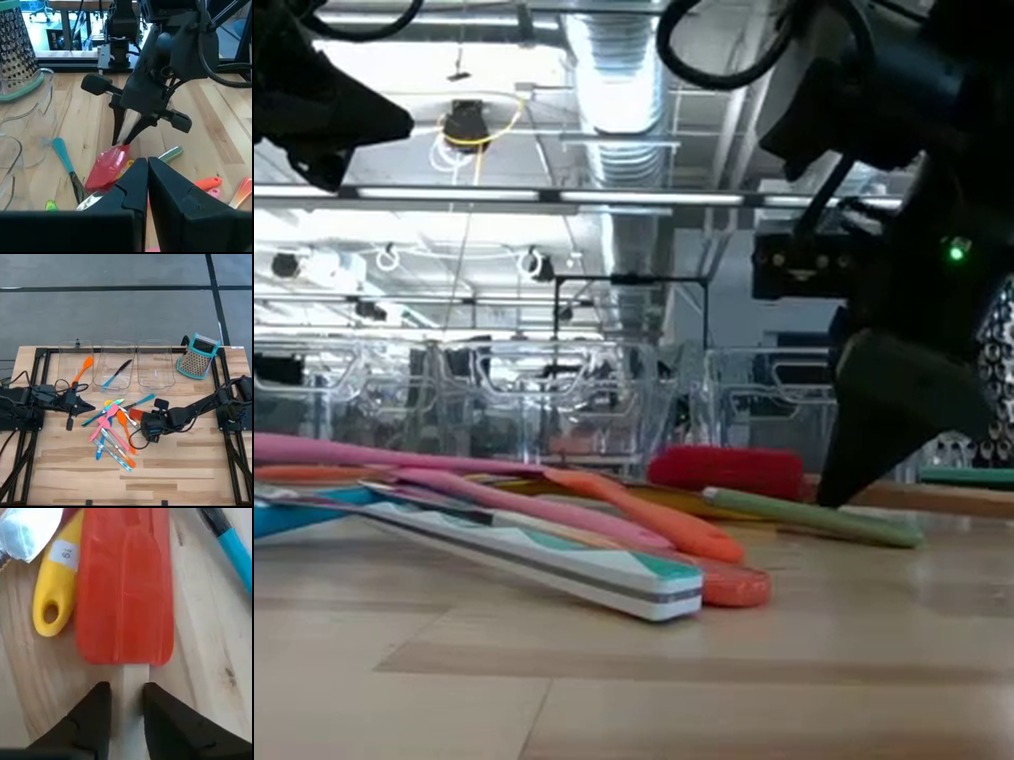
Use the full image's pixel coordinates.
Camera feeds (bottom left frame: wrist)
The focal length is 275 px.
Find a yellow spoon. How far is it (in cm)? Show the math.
Location: (56, 574)
Edge pixels: (49, 636), (62, 529)
Size in the image = √((62 − 49)² + (636 − 529)²) = 108 px
Actual size ≈ 4.1 cm
Distance from the camera = focal length × actual size / size in the image = 275 × 4.1 / 108 = 10.4 cm
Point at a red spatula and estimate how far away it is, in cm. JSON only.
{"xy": [124, 578], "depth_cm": 9.7}
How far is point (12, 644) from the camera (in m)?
0.106
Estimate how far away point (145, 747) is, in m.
0.106
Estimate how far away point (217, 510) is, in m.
0.129
